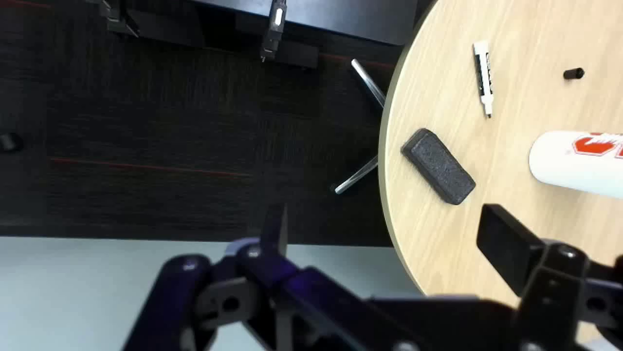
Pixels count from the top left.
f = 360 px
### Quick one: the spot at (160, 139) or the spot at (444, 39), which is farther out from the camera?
The spot at (160, 139)

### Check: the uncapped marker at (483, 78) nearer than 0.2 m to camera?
No

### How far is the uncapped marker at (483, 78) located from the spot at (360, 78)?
0.677 m

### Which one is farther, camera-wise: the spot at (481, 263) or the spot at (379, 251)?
The spot at (379, 251)

